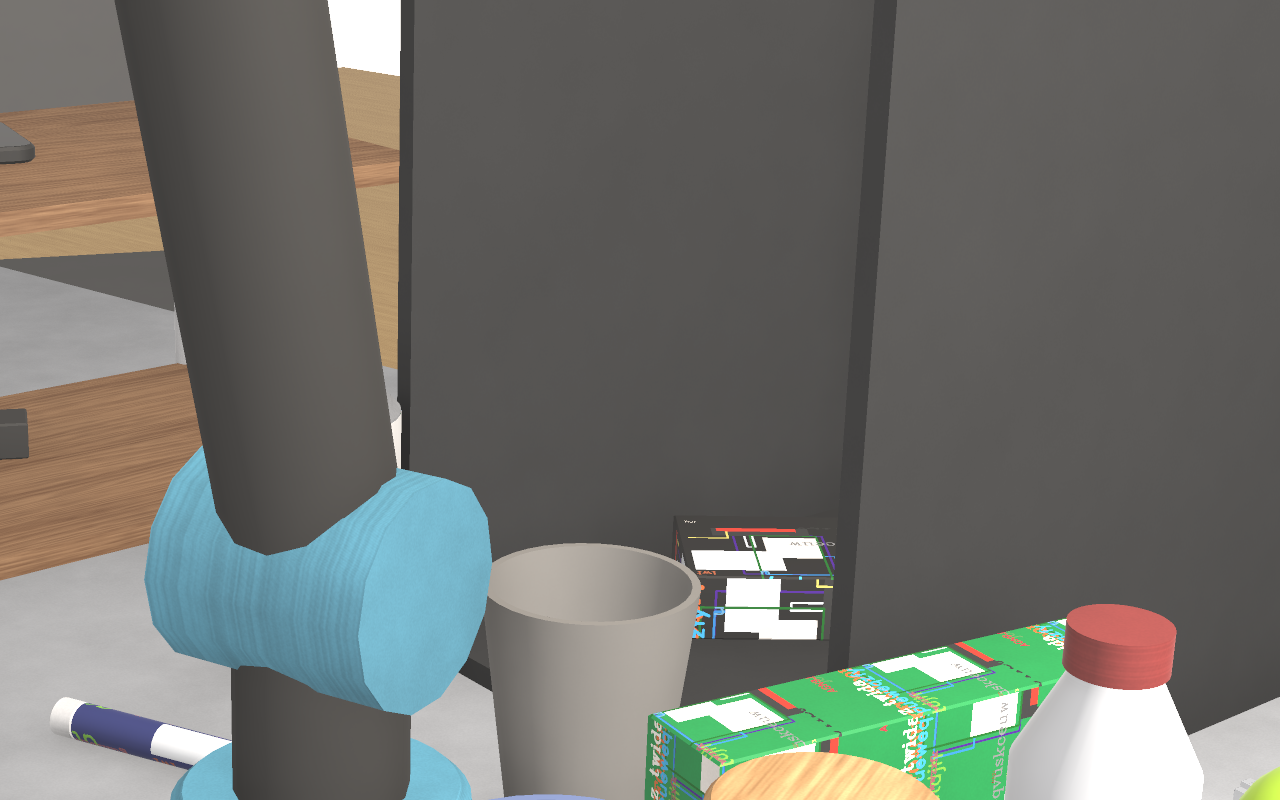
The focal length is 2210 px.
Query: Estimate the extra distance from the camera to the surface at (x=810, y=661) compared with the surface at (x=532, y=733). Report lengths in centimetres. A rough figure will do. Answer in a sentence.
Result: My estimate is 16 cm.
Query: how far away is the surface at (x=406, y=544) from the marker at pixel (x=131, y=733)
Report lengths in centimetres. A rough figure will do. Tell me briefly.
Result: About 20 cm.
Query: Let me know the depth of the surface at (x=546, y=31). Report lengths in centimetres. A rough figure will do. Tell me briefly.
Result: Somewhere near 90 cm.
